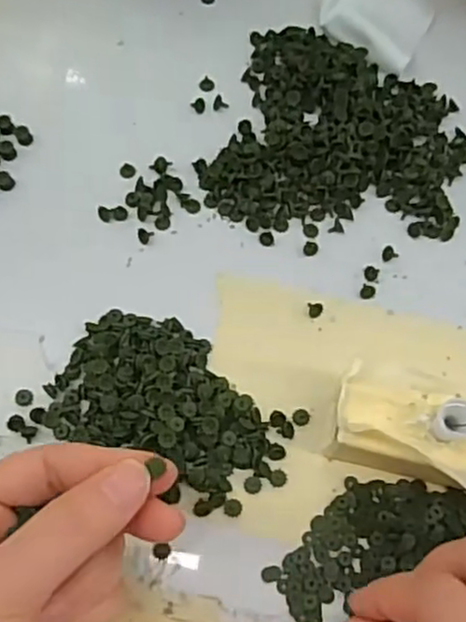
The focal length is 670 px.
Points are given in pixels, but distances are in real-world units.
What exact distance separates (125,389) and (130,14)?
8.12 inches

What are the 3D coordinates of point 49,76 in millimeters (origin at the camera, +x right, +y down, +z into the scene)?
(-90, -114, 344)

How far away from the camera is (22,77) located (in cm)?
34.2

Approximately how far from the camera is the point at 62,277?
30.4cm

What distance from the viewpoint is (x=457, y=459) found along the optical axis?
242mm

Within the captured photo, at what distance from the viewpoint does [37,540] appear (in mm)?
194

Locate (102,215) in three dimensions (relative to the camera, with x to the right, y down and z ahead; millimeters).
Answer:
(-59, -42, 313)

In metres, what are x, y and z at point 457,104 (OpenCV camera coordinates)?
(0.111, -0.101, 0.339)

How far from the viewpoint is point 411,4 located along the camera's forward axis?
0.360m

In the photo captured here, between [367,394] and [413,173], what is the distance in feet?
0.395

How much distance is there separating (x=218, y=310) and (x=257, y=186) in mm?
62

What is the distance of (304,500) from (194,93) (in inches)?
8.01

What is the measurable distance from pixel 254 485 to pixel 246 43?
222 millimetres

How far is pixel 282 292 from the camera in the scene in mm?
303

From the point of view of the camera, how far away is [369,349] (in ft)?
0.960

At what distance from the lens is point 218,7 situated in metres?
0.362

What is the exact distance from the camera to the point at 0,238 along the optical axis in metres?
0.312

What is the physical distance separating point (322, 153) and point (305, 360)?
0.098 metres
